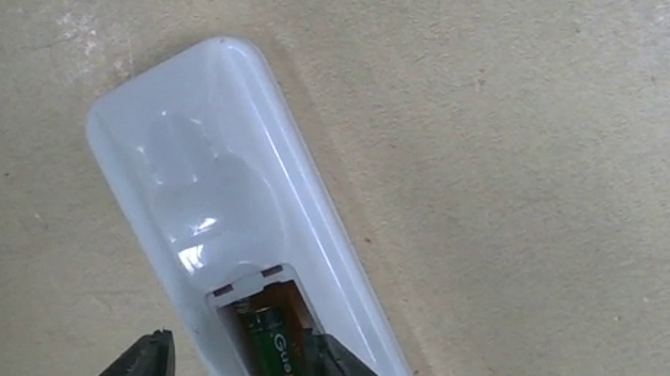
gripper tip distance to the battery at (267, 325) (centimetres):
1
